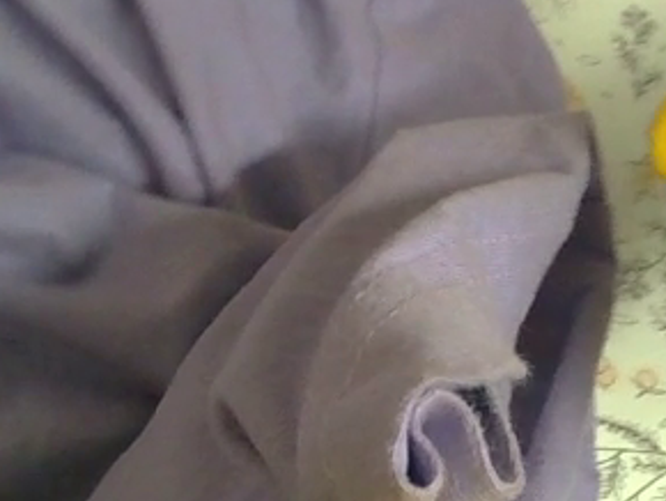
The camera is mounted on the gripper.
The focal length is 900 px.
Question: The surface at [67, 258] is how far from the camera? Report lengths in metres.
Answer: 0.238 m

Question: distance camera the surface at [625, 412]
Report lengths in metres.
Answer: 0.294 m

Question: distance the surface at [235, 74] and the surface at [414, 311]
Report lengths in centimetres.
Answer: 16.8 cm

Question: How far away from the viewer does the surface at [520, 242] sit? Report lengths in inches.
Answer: 5.8 in

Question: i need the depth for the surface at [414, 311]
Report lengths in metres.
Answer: 0.114 m

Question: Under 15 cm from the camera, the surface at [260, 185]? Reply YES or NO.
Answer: NO

